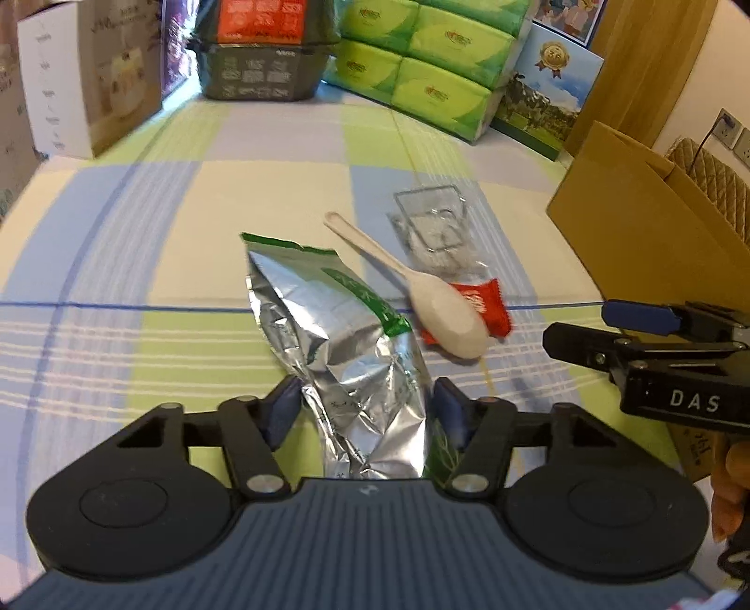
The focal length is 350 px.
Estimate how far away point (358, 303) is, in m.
0.153
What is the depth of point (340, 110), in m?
0.413
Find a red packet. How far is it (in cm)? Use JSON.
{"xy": [483, 305], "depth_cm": 22.3}
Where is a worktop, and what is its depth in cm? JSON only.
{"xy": [141, 225], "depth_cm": 22.6}
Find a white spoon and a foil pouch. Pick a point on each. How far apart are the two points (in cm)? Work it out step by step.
White spoon: at (422, 296), depth ≈ 20.9 cm
Foil pouch: at (338, 338), depth ≈ 13.8 cm
Offset across the image ≈ 4.8 cm
Depth offset = 20.9 - 13.8 = 7.1 cm
Total distance = sqrt(offset across the image^2 + depth offset^2) = sqrt(4.8^2 + 7.1^2) = 8.6 cm
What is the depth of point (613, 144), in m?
0.250
